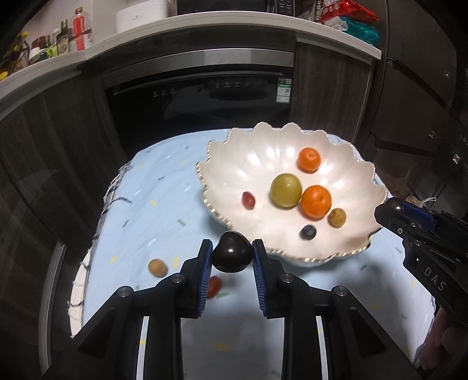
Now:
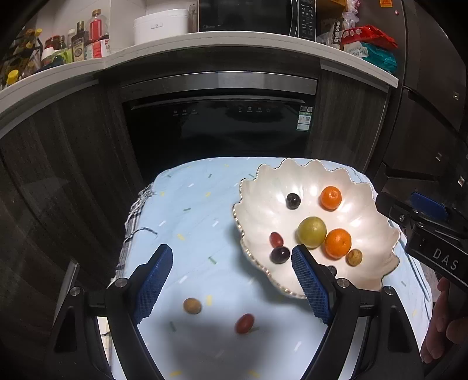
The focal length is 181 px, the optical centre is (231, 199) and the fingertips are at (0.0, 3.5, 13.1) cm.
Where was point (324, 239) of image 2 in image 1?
[300, 197]
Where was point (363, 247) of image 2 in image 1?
[346, 207]
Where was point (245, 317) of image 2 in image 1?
[211, 280]
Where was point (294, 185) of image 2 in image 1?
[269, 148]
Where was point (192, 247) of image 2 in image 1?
[163, 211]
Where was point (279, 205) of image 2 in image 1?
[253, 168]
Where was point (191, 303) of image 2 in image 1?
[154, 264]
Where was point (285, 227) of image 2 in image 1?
[259, 188]
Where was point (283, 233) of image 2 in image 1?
[256, 193]
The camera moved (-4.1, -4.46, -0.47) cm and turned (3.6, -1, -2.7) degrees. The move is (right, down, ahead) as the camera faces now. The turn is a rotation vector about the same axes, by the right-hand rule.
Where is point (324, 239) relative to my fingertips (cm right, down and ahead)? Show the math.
Match in image 1: (300, 197)
Lens distortion: too large to triangulate
Depth ≈ 24.8 cm
Right of the camera ≈ 14.3 cm
Down from the camera ≈ 6.2 cm
Offset = (right, down, depth) − fingertips = (14.3, 6.2, 24.8) − (0.0, 3.5, 13.1) = (14.3, 2.7, 11.7) cm
Between the fingers? no
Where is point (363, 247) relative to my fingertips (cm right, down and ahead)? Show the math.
Match in image 1: (346, 207)
Lens distortion: too large to triangulate
Depth ≈ 24.3 cm
Right of the camera ≈ 22.6 cm
Down from the camera ≈ 8.3 cm
Offset = (right, down, depth) − fingertips = (22.6, 8.3, 24.3) − (0.0, 3.5, 13.1) = (22.6, 4.8, 11.2) cm
Between the fingers? no
